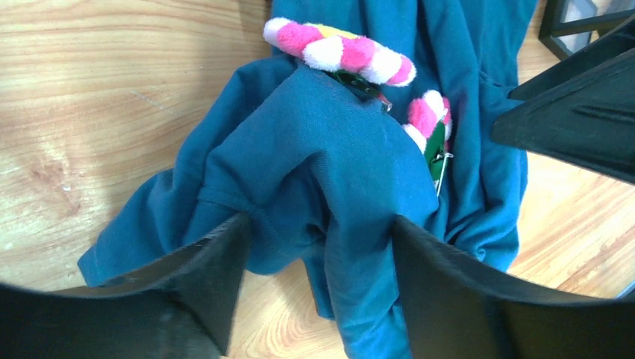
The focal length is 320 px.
How far does the garment at (314,171) sit from the gripper fingertips? (Unit: centimetres) A rough figure will do.
4
